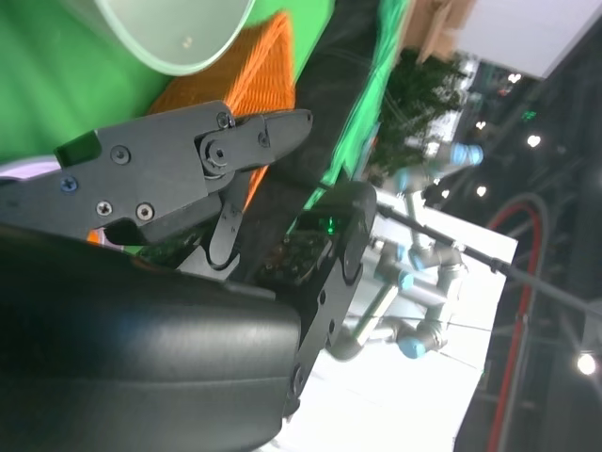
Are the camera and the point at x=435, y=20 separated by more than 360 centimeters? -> No
